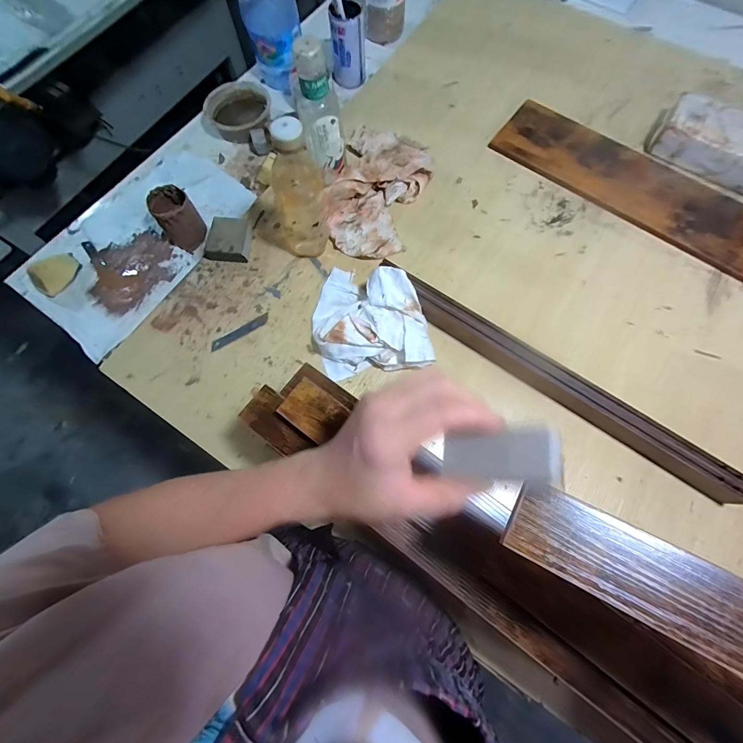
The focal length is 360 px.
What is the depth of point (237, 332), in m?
0.568
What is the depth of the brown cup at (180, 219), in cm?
60.2
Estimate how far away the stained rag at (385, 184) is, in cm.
62.5
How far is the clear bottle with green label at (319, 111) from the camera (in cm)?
55.5
